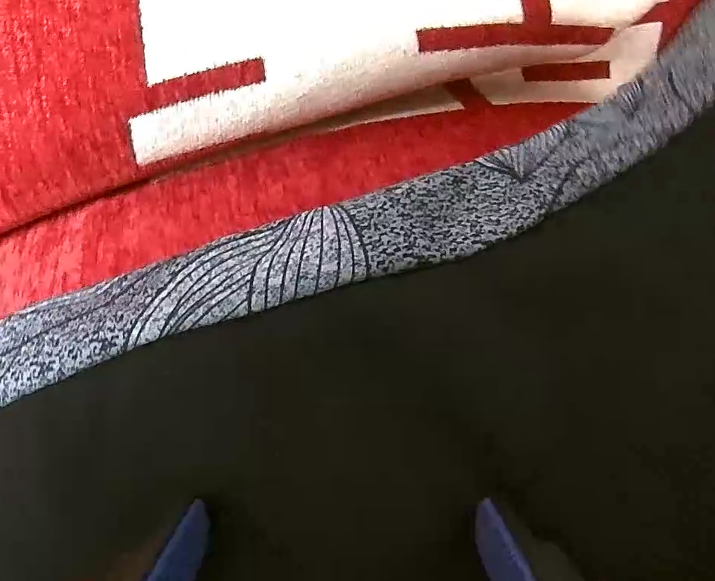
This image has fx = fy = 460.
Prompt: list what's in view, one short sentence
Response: Black fabric with a grey patterned band, a red and cream fabric, and two blue gripper tips.

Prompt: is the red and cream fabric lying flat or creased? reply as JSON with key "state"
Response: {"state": "creased"}

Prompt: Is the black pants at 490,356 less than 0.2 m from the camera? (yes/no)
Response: yes

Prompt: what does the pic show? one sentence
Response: A close view from above a black cloth item with a grey patterned edge, lying against a red fabric with cream shapes, with blue gripper tips at the bottom of the frame.

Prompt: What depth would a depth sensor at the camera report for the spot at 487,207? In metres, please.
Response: 0.153

